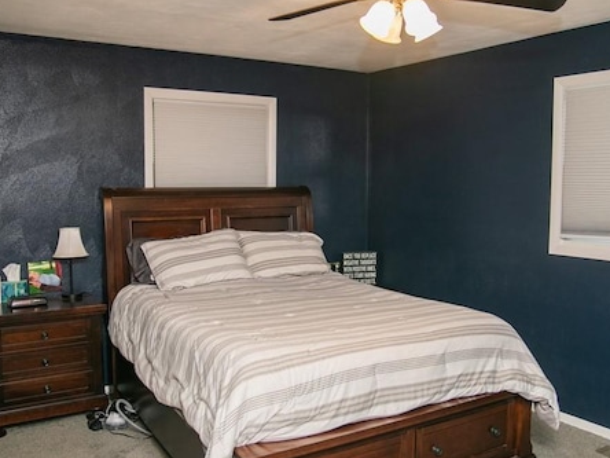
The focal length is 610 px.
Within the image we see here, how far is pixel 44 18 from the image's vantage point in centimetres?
353

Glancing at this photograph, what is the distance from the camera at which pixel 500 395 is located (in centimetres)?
296

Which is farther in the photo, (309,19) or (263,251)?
(263,251)

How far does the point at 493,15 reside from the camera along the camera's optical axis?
341 cm

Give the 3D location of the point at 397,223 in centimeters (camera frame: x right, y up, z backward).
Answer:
(77, 5, -507)

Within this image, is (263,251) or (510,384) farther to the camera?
(263,251)

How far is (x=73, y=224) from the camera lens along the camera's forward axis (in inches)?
163

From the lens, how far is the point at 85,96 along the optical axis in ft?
13.6

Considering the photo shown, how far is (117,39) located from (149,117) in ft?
1.84

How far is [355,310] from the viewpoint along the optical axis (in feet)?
10.6

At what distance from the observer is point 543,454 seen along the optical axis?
10.8 feet

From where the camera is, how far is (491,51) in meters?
4.20

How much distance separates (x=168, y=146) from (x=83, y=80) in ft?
2.33

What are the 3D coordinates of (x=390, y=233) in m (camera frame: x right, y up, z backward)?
(0.72, -0.03, -5.14)

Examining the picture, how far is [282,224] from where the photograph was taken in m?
4.78

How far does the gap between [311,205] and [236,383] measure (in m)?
2.66

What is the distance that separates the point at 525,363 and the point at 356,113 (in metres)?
2.88

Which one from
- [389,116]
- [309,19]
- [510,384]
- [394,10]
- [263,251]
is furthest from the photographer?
[389,116]

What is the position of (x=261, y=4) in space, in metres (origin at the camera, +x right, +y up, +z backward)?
(-0.22, 1.17, -3.22)

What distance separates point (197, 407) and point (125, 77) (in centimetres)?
257

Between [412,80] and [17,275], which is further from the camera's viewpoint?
[412,80]

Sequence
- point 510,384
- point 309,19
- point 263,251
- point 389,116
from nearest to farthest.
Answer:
point 510,384 < point 309,19 < point 263,251 < point 389,116

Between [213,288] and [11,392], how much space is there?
4.29ft
